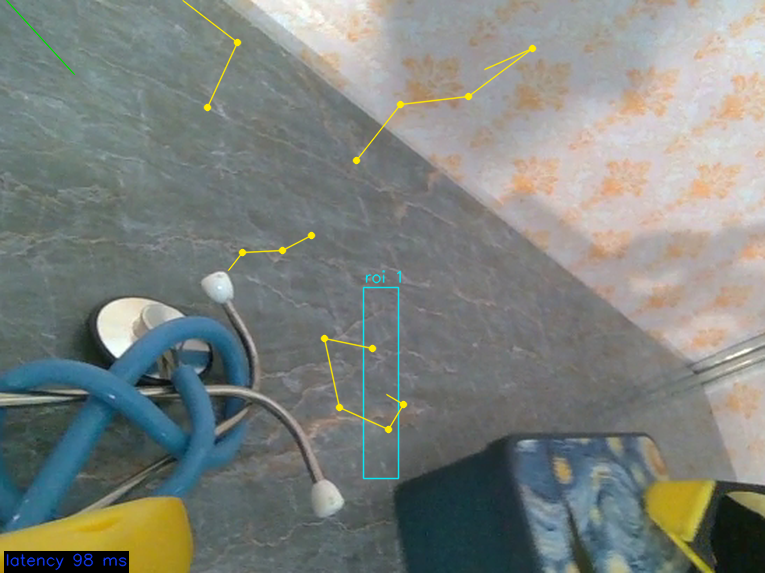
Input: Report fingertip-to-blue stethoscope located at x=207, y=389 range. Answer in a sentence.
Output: The gap is 146 millimeters.
